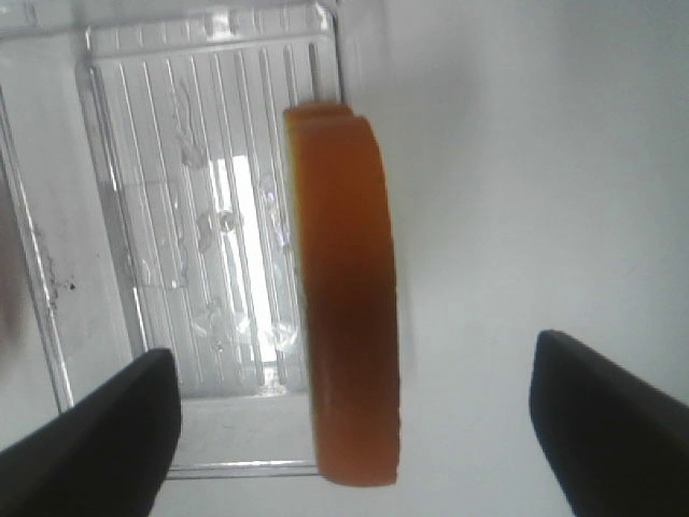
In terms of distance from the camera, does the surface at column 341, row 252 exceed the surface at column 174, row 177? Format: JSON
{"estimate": false}
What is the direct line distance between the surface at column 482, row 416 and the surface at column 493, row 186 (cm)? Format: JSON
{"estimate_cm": 11.4}
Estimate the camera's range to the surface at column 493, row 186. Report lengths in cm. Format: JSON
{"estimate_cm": 24.1}
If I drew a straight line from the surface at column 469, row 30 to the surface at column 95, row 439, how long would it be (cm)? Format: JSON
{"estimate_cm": 20.6}
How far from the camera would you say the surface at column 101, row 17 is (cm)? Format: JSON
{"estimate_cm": 23.8}
